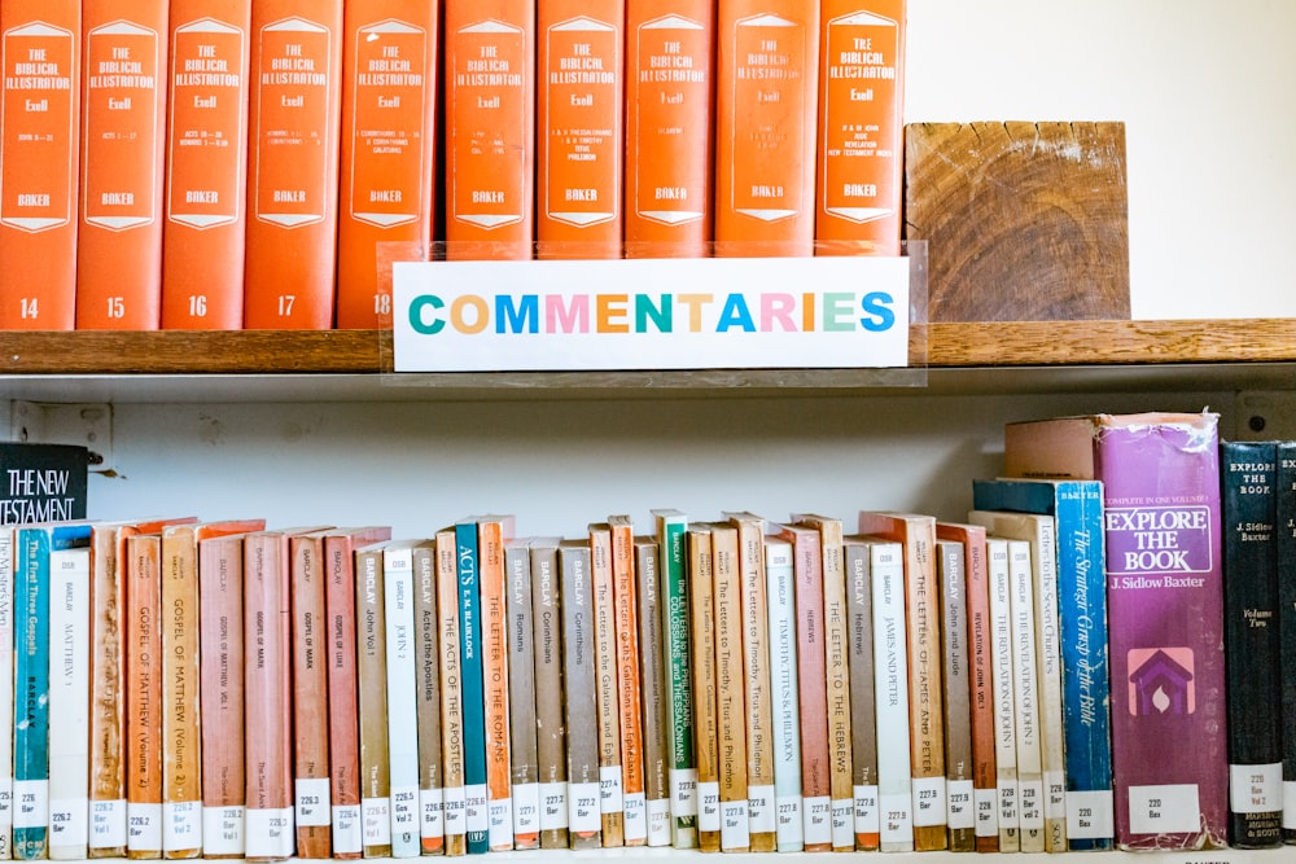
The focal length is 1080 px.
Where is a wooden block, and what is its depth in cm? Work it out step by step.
Pixel: (1019, 220)
Opposite edges: (905, 174), (1128, 262)
Size in pixels = sqrt((1128 - 905)**2 + (262 - 174)**2) = 240 px
Real size ~ 13.1 cm
Depth = focal length * real size / size in pixels = 1080 * 13.1 / 240 = 59.0 cm
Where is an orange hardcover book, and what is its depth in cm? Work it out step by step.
Pixel: (922, 667)
Opposite edges: (909, 514), (935, 849)
Size in pixels = sqrt((935 - 909)**2 + (849 - 514)**2) = 336 px
Real size ~ 18.3 cm
Depth = focal length * real size / size in pixels = 1080 * 18.3 / 336 = 58.8 cm
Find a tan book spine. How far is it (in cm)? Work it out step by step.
Pixel: (836, 679)
Opposite edges: (828, 518), (846, 850)
Size in pixels = sqrt((846 - 828)**2 + (850 - 518)**2) = 332 px
Real size ~ 18.1 cm
Depth = focal length * real size / size in pixels = 1080 * 18.1 / 332 = 58.9 cm
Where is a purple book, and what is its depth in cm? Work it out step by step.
Pixel: (1156, 612)
Opposite edges: (1125, 417), (1187, 849)
Size in pixels = sqrt((1187 - 1125)**2 + (849 - 417)**2) = 436 px
Real size ~ 23.4 cm
Depth = focal length * real size / size in pixels = 1080 * 23.4 / 436 = 58.0 cm
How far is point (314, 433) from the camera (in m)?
0.759
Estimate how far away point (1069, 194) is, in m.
0.587
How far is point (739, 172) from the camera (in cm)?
57.0
